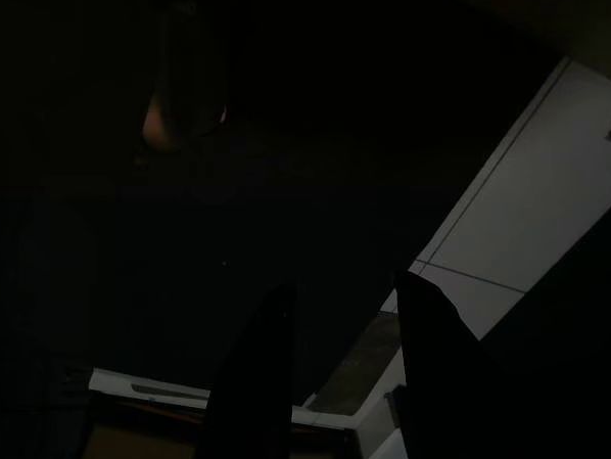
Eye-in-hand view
From where the picture was taken, the spot at pixel <536, 153> is about 0.598 m away.
From where the picture was taken, the spot at pixel <467, 198> is about 0.630 m away.
From where the picture was taken, the spot at pixel <280, 177> is about 0.588 m away.
